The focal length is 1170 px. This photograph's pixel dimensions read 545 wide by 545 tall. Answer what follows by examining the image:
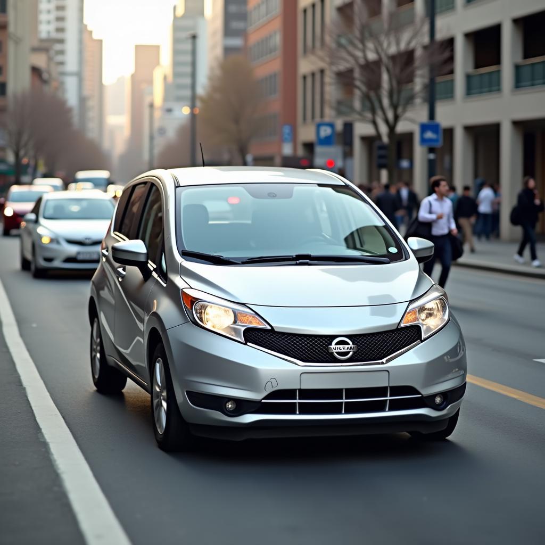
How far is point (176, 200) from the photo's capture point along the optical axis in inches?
285

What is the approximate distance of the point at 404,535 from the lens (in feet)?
15.9

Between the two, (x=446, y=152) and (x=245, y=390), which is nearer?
(x=245, y=390)

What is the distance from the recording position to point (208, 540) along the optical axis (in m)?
4.74

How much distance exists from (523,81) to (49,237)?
800 inches

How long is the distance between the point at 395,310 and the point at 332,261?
2.44 ft

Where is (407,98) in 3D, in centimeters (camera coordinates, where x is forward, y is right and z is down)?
(3881, 446, -576)

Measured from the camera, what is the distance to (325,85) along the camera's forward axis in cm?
6019

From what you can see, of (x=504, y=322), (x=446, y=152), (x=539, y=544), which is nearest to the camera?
(x=539, y=544)

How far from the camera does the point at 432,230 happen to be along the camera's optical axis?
644 inches

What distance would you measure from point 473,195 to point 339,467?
119 ft

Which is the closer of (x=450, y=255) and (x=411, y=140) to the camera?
(x=450, y=255)

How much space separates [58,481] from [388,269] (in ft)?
7.29

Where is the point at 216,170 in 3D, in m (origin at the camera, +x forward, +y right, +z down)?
(7.79, -0.37, -0.68)

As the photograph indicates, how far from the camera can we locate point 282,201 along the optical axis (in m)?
7.36

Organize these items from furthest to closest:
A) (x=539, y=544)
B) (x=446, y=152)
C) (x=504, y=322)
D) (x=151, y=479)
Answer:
(x=446, y=152)
(x=504, y=322)
(x=151, y=479)
(x=539, y=544)

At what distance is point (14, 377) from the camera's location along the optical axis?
31.0 ft

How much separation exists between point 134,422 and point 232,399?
1612 millimetres

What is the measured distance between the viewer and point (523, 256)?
27719 mm

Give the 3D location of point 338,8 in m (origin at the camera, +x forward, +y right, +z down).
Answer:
(54.97, 3.08, -12.34)

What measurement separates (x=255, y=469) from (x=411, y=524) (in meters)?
1.27

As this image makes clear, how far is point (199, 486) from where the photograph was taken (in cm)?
570

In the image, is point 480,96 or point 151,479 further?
point 480,96
